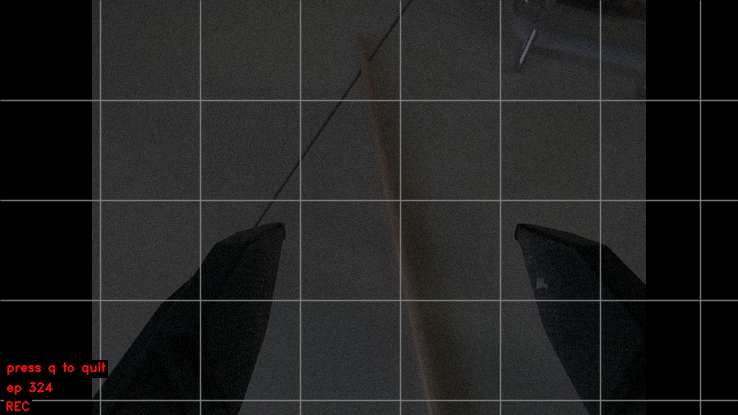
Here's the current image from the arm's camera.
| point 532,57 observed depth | 0.162 meters |
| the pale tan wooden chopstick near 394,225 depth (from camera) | 0.146 meters |
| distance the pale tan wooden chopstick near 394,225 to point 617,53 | 0.129 meters |
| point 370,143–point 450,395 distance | 0.110 meters |
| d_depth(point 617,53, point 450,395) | 0.029 meters |
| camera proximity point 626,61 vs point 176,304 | point 176,304 |
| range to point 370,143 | 0.160 meters |
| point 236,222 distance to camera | 0.157 meters |
